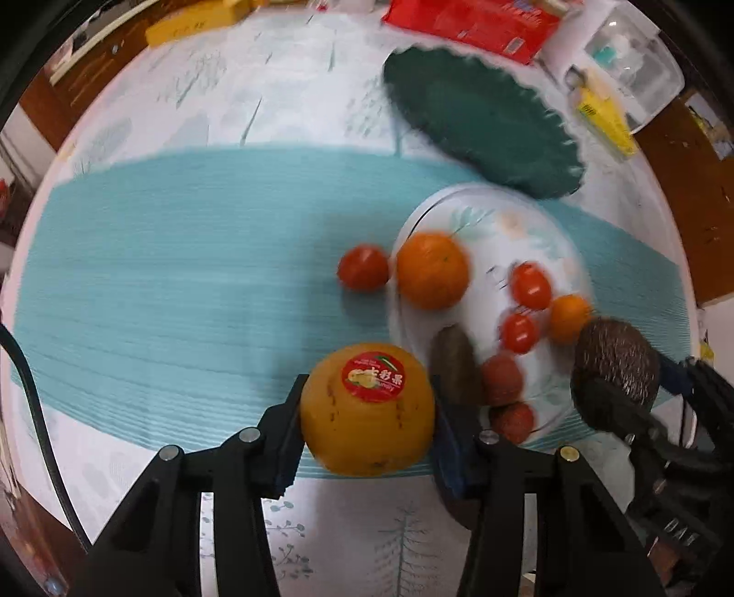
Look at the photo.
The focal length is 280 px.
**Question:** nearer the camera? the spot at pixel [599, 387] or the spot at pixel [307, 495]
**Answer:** The spot at pixel [599, 387].

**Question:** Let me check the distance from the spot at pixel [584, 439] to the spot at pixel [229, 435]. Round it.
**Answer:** Around 28 centimetres.

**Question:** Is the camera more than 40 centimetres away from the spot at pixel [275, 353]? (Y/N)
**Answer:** N.

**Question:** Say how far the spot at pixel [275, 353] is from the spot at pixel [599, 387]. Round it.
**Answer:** Around 18 centimetres.

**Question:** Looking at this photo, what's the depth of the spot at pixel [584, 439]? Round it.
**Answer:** Around 17 centimetres.

